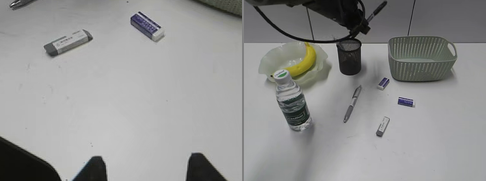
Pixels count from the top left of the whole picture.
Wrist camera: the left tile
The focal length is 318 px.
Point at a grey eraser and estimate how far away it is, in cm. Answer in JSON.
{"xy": [67, 42], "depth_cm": 41.4}
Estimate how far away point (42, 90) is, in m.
0.39
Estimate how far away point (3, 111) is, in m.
0.37
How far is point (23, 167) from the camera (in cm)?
114.0
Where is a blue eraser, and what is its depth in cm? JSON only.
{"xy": [147, 26], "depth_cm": 43.9}
